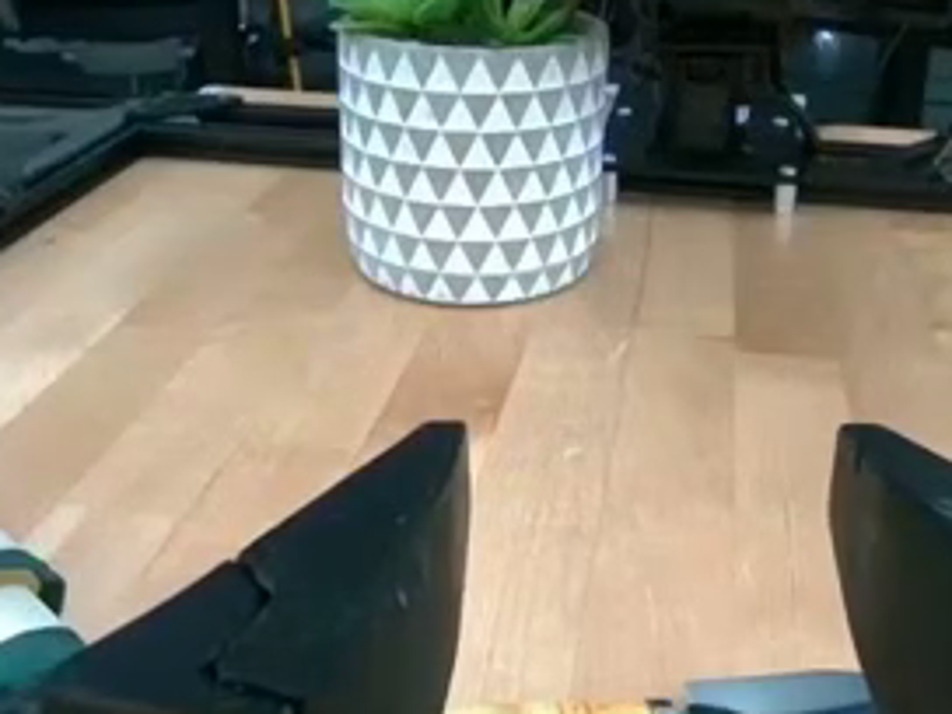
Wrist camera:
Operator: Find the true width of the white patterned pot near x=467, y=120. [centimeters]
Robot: 12.5 cm
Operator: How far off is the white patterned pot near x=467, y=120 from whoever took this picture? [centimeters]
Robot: 51.6 cm
